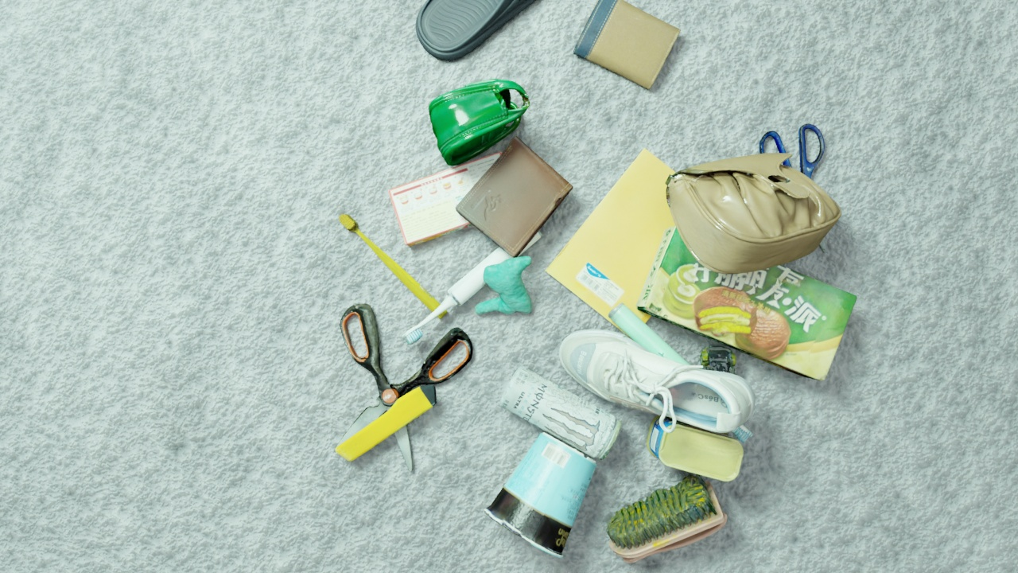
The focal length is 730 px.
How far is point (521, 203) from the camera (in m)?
0.900
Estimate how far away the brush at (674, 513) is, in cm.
89.4
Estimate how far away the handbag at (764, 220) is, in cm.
85.4
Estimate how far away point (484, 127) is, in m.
0.867
